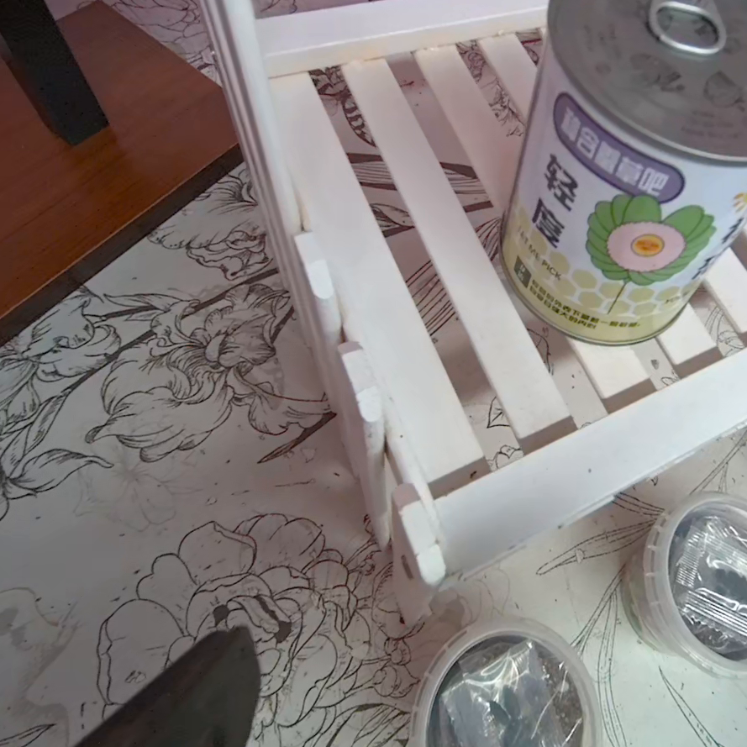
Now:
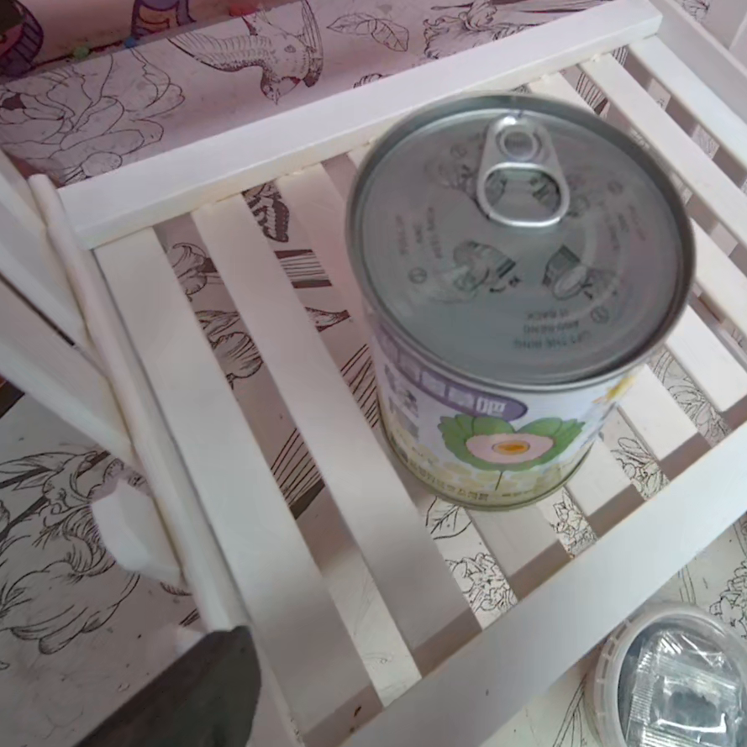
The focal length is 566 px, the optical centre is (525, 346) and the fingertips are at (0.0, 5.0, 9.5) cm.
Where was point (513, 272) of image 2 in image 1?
[679, 80]
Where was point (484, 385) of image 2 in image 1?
[660, 149]
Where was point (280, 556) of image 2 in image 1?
[413, 350]
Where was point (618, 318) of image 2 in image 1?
out of view
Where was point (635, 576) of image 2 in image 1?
[719, 410]
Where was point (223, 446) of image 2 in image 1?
[370, 261]
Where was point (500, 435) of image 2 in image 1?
[645, 225]
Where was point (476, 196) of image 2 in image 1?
[648, 22]
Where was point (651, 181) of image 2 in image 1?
out of view
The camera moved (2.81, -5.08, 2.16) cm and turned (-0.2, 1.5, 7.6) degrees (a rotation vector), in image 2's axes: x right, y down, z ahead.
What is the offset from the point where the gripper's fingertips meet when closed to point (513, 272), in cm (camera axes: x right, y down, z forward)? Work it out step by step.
In image 1: (679, 80)
Lens distortion: small
Corrected for the turn = (679, 80) rotated by (0.2, -1.5, -7.6) degrees = (627, 62)
Shift in y = 62 - 272 = -210 px
Pixels from centre = 62 - 346 = -284 px
Depth = (focal length * move down - pixels from centre * move ahead) / shift = (566 * (-5.08) - (-284) * 2.16) / (-210) = (-2875.28 - (-613.44)) / (-210) = -2261.84 / (-210) = 10.8 cm
Right of the camera = (x - centre x) * depth / focal length = (513 - 525) * 10.8 / 566 = -0.2 cm
Down from the camera = (y - centre y) * depth / focal length = (272 - 346) * 10.8 / 566 = -1.4 cm
From the fingertips = (right, down, depth) - fingertips = (-0.2, -1.4, 10.8) - (0.0, 5.0, 9.5) = (-0.2, -6.4, 1.3) cm
Between the fingers? no
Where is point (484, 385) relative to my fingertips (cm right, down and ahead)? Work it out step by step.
In image 1: (660, 149)
Lens distortion: small
Corrected for the turn = (660, 149) rotated by (0.2, -1.5, -7.6) degrees = (617, 133)
Shift in y = 133 - 385 = -252 px
Pixels from centre = 133 - 346 = -213 px
Depth = (focal length * move down - pixels from centre * move ahead) / shift = (566 * (-5.08) - (-213) * 2.16) / (-252) = (-2875.28 - (-460.08)) / (-252) = -2415.2 / (-252) = 9.6 cm
Right of the camera = (x - centre x) * depth / focal length = (484 - 525) * 9.6 / 566 = -0.7 cm
Down from the camera = (y - centre y) * depth / focal length = (385 - 346) * 9.6 / 566 = 0.7 cm
From the fingertips = (right, down, depth) - fingertips = (-0.7, 0.7, 9.6) - (0.0, 5.0, 9.5) = (-0.7, -4.3, 0.1) cm
Between the fingers? no
